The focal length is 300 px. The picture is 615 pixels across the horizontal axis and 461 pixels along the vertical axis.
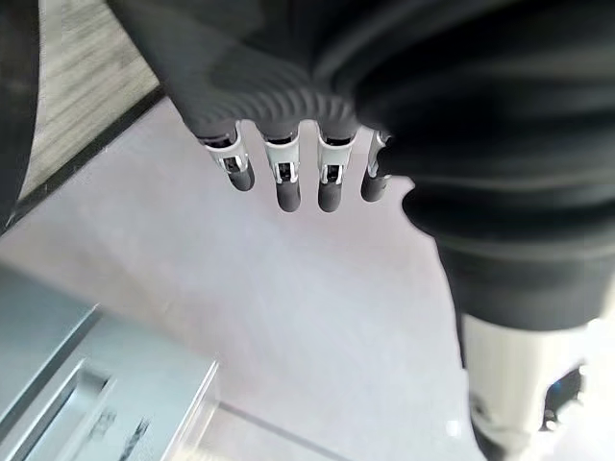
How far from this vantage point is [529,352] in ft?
0.222

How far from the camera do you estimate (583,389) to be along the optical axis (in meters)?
0.081

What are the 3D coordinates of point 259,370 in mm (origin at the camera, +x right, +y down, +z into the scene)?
(-130, 293, 721)

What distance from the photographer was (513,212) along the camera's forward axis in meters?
0.054

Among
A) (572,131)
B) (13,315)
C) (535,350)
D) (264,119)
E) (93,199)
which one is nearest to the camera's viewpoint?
(572,131)

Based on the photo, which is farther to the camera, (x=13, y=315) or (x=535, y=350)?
(x=13, y=315)

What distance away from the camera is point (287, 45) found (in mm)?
63

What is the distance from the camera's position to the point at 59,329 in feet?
0.851

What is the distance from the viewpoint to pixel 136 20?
0.061 metres

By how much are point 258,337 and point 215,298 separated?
0.469 ft

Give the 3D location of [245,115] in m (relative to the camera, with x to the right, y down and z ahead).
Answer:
(-0.021, -0.040, 0.091)

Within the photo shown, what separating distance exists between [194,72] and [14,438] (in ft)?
1.024

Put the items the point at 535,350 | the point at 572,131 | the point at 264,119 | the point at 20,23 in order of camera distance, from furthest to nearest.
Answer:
1. the point at 20,23
2. the point at 264,119
3. the point at 535,350
4. the point at 572,131

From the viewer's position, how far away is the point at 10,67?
5.82 inches

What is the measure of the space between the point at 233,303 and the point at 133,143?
1.693 feet

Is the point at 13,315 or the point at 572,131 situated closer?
the point at 572,131

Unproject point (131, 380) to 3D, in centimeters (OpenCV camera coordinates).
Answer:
(-15.9, 11.5, 26.1)

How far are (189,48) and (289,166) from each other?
8.8 centimetres

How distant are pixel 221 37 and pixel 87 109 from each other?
902mm

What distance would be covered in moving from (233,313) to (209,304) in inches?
2.41

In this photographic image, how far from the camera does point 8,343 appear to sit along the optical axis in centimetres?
24.5

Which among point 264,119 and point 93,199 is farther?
point 93,199

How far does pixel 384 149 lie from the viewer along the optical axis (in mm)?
71
